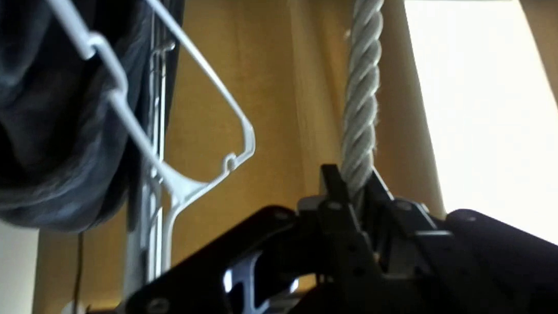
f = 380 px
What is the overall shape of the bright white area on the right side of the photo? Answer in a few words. Roughly a four-sided slanted shape
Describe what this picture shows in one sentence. A black gripper at the bottom holds a twisted, light-coloured rope, with a white plastic clothes hanger, dark fabric and shiny metal bars to the left and a brownish-orange surface behind.
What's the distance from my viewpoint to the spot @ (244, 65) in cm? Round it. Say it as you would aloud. one hundred one centimetres
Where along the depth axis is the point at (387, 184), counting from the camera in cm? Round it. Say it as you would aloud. ninety-two centimetres
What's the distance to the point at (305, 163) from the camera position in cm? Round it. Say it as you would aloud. eighty-seven centimetres
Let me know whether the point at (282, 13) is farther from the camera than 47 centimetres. yes
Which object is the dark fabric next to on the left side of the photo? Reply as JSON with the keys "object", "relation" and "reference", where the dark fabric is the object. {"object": "dark fabric", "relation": "next to", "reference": "white hanger"}
